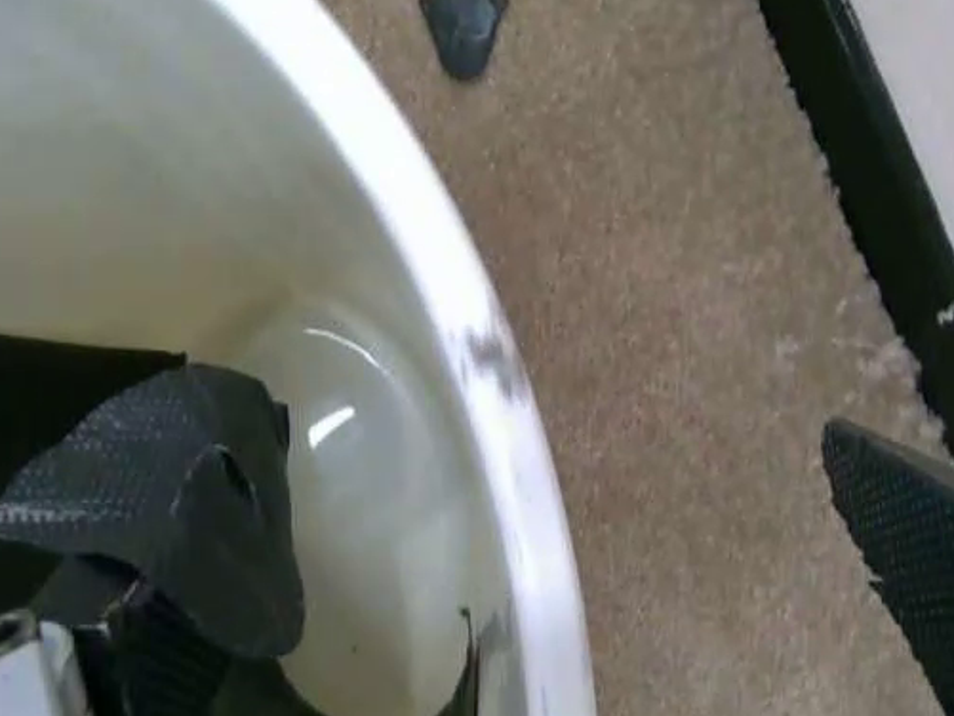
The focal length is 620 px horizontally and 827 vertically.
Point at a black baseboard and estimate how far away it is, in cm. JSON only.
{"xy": [890, 210], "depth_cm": 33.8}
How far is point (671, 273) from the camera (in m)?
0.369
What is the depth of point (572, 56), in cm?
37.0
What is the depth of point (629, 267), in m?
0.370
